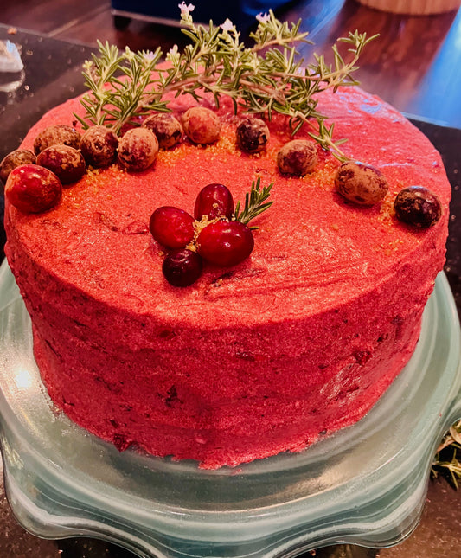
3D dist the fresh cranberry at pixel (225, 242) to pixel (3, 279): 7 inches
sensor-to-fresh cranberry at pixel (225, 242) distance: 12 inches
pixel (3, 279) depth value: 18 inches
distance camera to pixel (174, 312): 12 inches
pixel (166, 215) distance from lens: 12 inches
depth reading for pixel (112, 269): 13 inches
